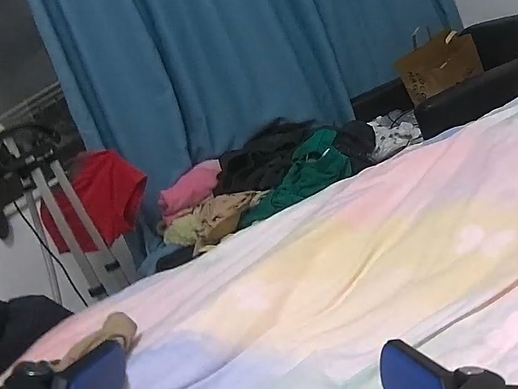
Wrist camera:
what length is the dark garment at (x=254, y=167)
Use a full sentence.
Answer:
Judging from the image, the dark garment at (x=254, y=167) is about 0.41 m long.
